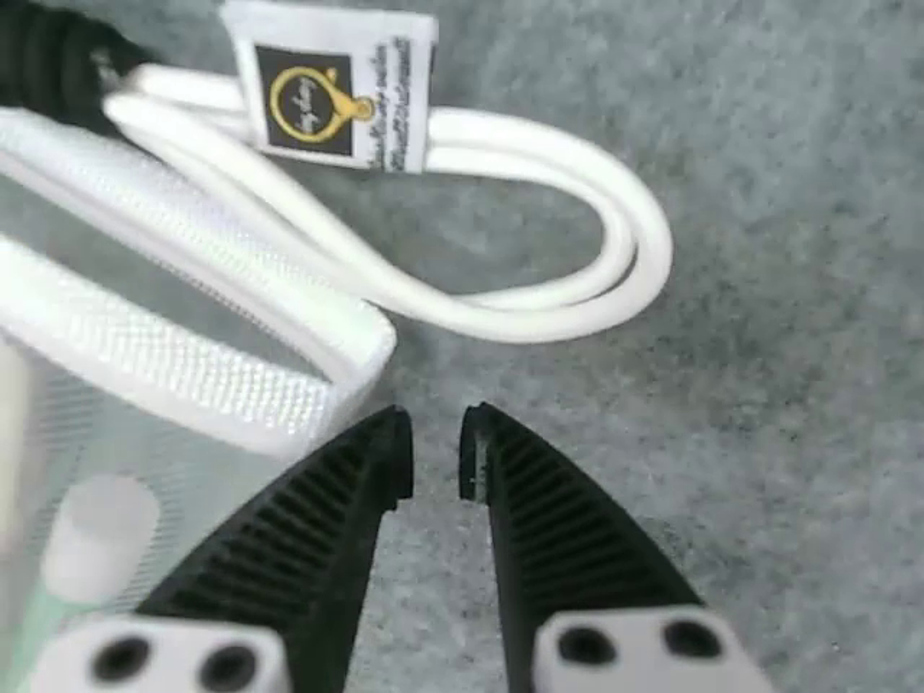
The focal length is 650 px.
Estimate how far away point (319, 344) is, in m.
0.128
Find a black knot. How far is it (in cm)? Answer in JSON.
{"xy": [62, 58], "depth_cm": 11.0}
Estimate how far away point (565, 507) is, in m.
0.103
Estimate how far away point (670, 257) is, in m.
0.126
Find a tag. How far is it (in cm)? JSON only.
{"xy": [335, 78], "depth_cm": 10.4}
